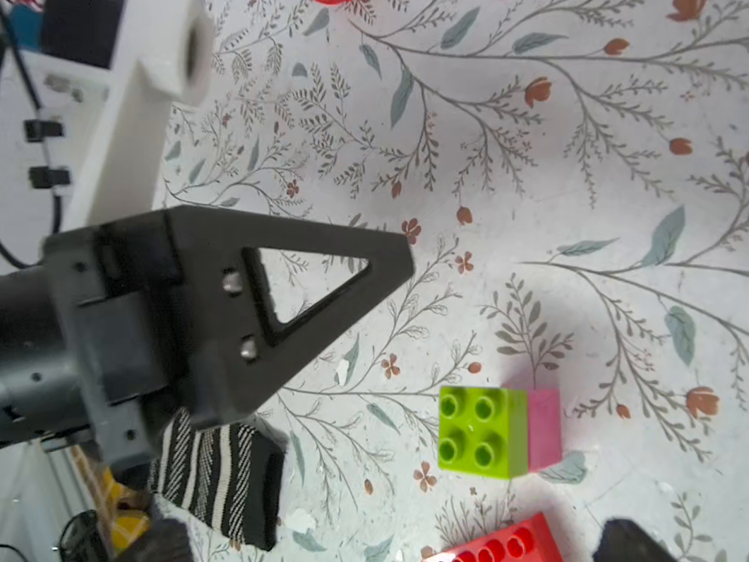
Input: Exercise: find the lateral displacement from the fingertips to the green toy block. Give it in centimeters. Reply in plain English.
Output: From here, 3.5 cm right.
Input: From the fingertips, how far forward (along the gripper axis) is the green toy block (centimeters)? Reply in plain English.
Output: About 8.2 cm.
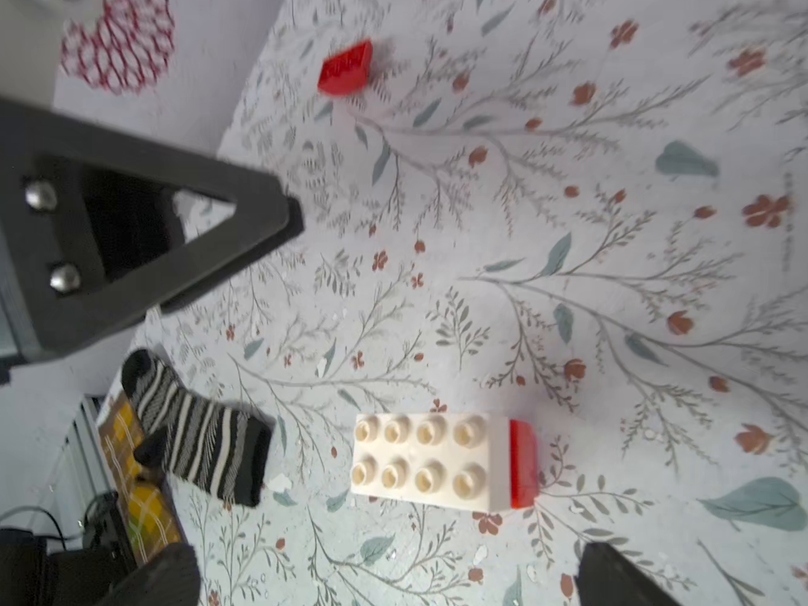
Input: Exercise: find the lateral displacement from the fingertips to the white oblong studded plastic brick at <430, 476>. Give it in centimeters. Reply in plain English.
Output: From here, 1.5 cm right.
Input: From the fingertips, how far forward (along the gripper axis) is the white oblong studded plastic brick at <430, 476> (centimeters)? Reply in plain English.
Output: About 5.0 cm.
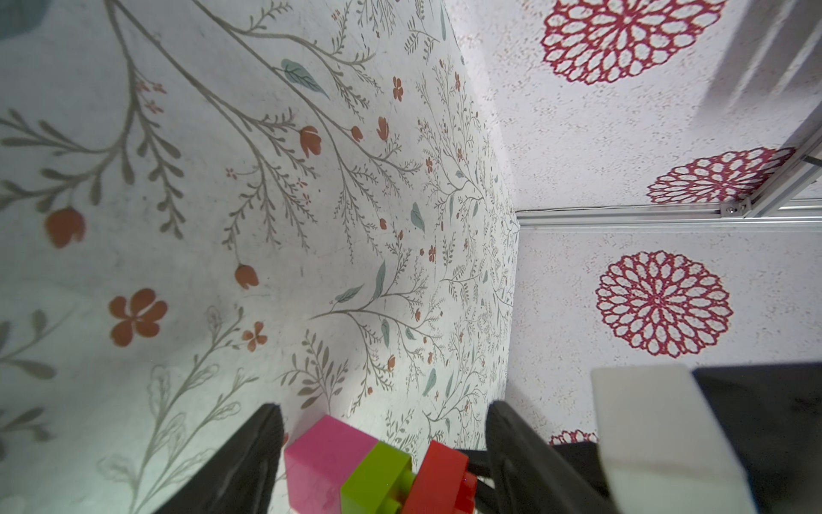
Input: Exercise: find the lateral displacement from the fingertips to the lime-green brick at <375, 489>. Give it in centimeters. Reply in plain English.
Output: From here, 0.7 cm left.
Input: From the fingertips, how far forward (along the gripper axis) is the pink brick at <326, 454> (centimeters)? Reply in plain English.
Output: About 2.2 cm.
